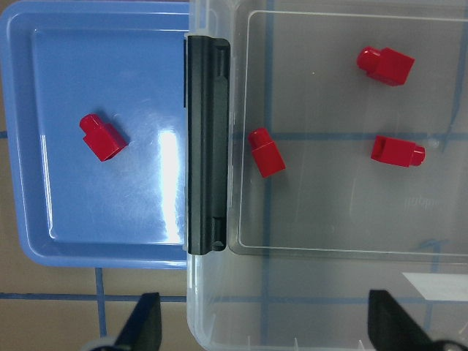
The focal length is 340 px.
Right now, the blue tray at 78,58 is 15.7 in from the gripper tips.
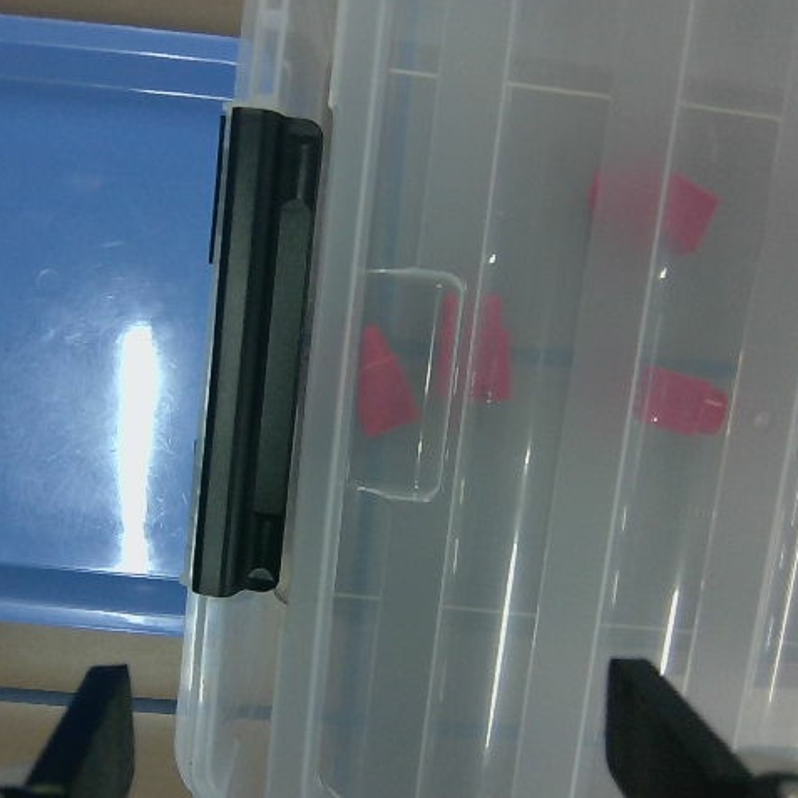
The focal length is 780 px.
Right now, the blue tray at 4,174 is 14.9 in from the gripper tips.
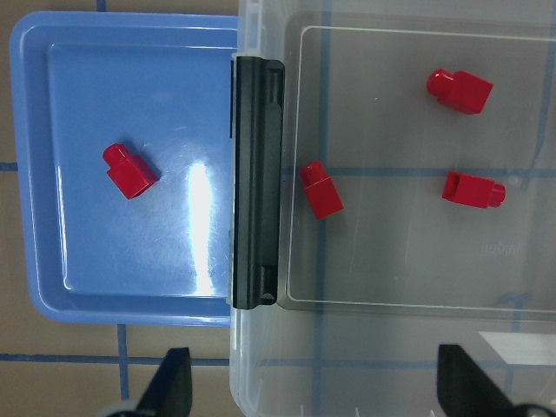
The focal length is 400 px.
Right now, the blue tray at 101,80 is 15.7 in from the gripper tips.
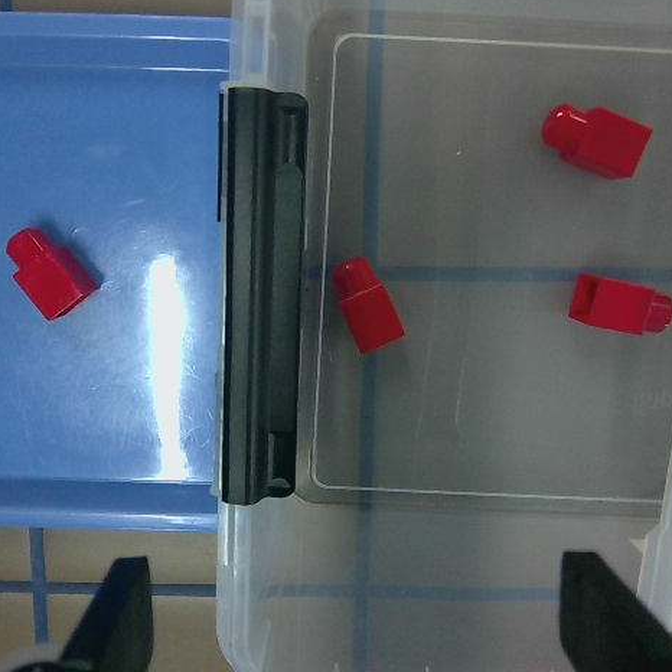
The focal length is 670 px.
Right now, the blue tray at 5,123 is 15.6 in from the gripper tips.
